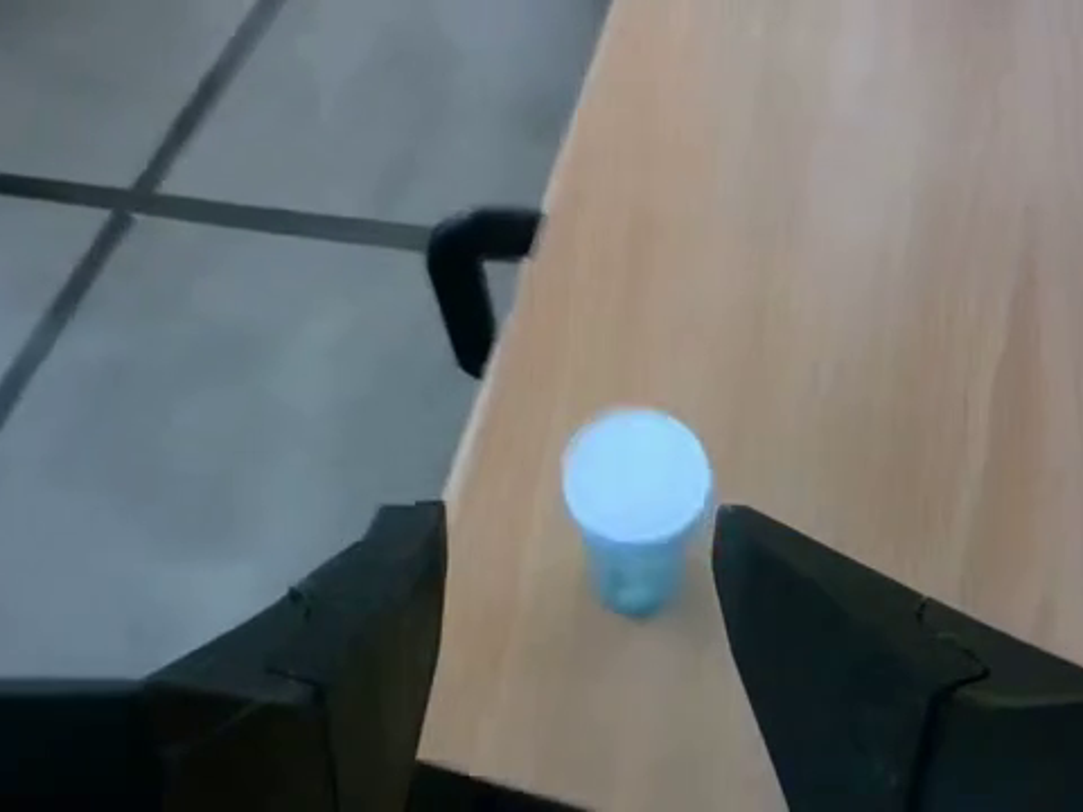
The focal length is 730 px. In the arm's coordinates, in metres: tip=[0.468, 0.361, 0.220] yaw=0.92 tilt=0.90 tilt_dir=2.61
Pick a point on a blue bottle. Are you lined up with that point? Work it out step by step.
Blue bottle: at (635, 508)
Going straight down, the gripper lands at: (625, 662)
Error right in the picture ~ 0.007 m
Error up in the picture ~ 0.011 m
Picture right, in the arm's axes = (cos(yaw), sin(yaw)) = (cos(0.92), sin(0.92)) = (0.606, 0.796)
Picture up, in the arm's axes = (-sin(yaw), cos(yaw)) = (-0.796, 0.606)
Move = error right * picture right + error up * picture up = 0.007 * (0.606, 0.796) + 0.011 * (-0.796, 0.606) = (-0.005, 0.012) m
New position = tip + move = (0.468, 0.361) + (-0.005, 0.012) = (0.463, 0.373) m
Length of the move = sqrt((-0.005)**2 + 0.012**2) = 0.013 m
Lined up (within 0.02 m)? 0.013 < 0.02, so yes
